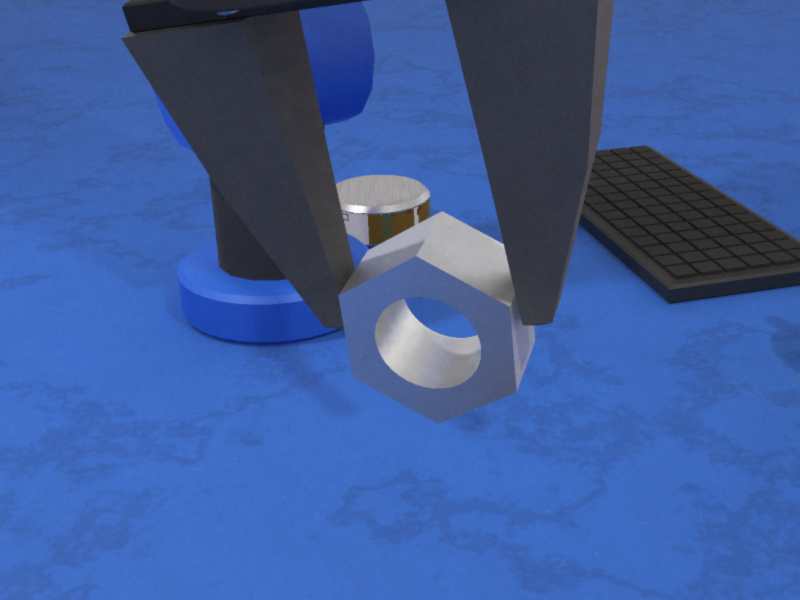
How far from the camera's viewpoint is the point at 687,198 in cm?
88.7

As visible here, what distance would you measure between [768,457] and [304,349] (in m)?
0.291

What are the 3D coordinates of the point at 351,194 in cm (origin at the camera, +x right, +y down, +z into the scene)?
(-3.9, -8.4, 86.7)

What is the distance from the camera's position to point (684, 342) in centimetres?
69.6

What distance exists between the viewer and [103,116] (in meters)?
1.240

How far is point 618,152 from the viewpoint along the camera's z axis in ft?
3.292

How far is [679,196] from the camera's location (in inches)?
35.11

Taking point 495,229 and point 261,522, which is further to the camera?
point 495,229

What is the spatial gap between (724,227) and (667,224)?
4.2cm

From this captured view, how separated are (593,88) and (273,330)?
52.2 cm

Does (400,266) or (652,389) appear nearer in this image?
(400,266)

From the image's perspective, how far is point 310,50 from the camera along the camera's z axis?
0.658m

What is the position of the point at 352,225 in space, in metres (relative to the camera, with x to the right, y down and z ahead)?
(-0.037, -0.058, 0.847)

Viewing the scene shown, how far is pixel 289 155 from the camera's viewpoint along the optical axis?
0.225 m

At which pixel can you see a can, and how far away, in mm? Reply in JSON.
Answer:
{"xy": [382, 206], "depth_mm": 841}

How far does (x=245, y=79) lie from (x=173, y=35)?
0.64 inches

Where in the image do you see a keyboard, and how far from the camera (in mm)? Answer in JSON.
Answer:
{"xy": [683, 229], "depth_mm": 826}

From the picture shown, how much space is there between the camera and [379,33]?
5.304 ft
